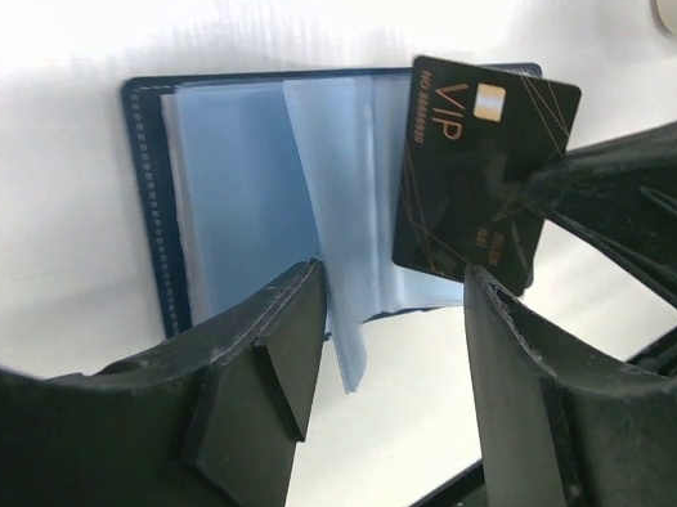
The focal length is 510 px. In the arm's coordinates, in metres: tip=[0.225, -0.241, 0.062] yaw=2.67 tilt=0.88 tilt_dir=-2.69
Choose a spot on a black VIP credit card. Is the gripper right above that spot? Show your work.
Black VIP credit card: at (485, 126)
Spot straight below the gripper: (326, 237)
Offset right in the picture ~ 0.039 m
Offset up in the picture ~ 0.041 m
Picture right, in the arm's axes = (cos(yaw), sin(yaw)) = (cos(2.67), sin(2.67)) = (-0.891, 0.454)
Picture up, in the arm's axes = (-sin(yaw), cos(yaw)) = (-0.454, -0.891)
Move = offset right * picture right + offset up * picture up = 0.039 * (-0.891, 0.454) + 0.041 * (-0.454, -0.891) = (-0.053, -0.019) m
New position = tip + move = (0.225, -0.241) + (-0.053, -0.019) = (0.172, -0.260) m
Length of the move = sqrt((-0.053)**2 + (-0.019)**2) = 0.056 m
Lined up (within 0.02 m)? 0.056 >= 0.02, so no
